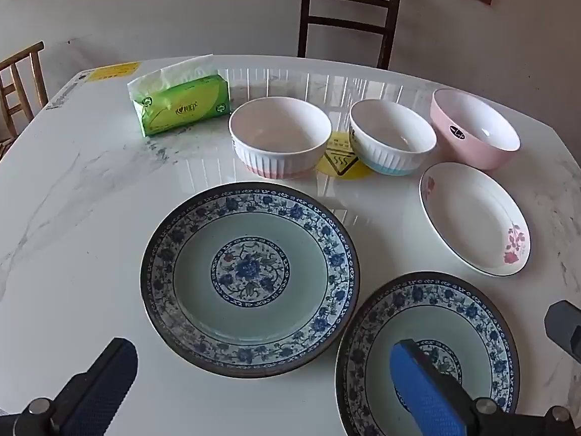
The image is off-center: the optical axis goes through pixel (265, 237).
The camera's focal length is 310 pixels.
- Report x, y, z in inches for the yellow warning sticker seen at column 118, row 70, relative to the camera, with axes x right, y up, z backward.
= (-12.8, 15.9, -22.0)
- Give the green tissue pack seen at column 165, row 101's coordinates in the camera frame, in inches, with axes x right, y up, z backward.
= (-5.2, 7.9, -14.7)
